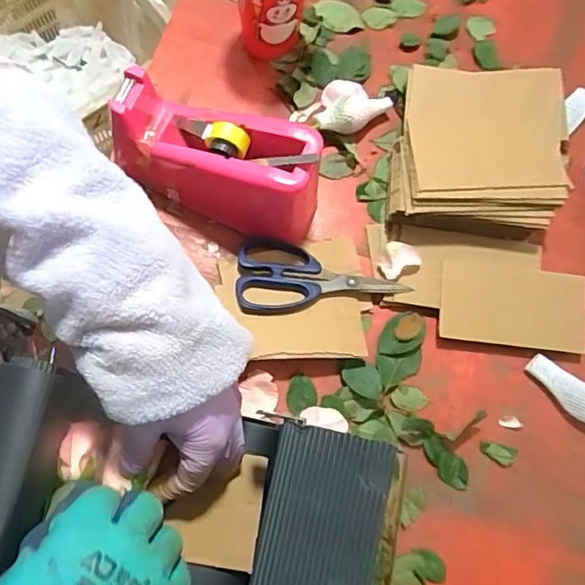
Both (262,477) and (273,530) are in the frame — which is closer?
(273,530)

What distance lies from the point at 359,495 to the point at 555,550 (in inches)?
11.48

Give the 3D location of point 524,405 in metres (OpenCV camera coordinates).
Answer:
(0.216, 0.108, 0.523)

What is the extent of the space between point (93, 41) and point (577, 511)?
4.638 ft

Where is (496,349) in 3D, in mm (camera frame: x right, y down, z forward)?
(194, 56, 535)

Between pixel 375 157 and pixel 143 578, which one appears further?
pixel 375 157

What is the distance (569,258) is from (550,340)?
0.09 meters

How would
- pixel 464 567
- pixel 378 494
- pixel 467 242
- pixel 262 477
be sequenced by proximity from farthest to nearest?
pixel 467 242, pixel 464 567, pixel 262 477, pixel 378 494

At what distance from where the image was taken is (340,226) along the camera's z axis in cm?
55.8

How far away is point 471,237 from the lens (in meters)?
0.55

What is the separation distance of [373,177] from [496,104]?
15.1 cm

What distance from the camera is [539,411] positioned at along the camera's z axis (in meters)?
0.52

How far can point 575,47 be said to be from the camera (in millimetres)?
625

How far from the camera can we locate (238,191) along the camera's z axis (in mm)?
522

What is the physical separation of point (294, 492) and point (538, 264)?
1.204ft

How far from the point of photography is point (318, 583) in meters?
0.29

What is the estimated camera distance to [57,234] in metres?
0.28

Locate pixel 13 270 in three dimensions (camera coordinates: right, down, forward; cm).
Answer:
(-15.7, -1.3, 28.9)

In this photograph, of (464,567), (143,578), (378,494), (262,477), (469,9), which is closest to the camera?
(143,578)

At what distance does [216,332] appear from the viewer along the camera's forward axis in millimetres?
318

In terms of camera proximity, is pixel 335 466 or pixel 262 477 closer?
pixel 335 466

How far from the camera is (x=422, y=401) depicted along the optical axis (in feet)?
1.69

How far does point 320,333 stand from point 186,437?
0.20m
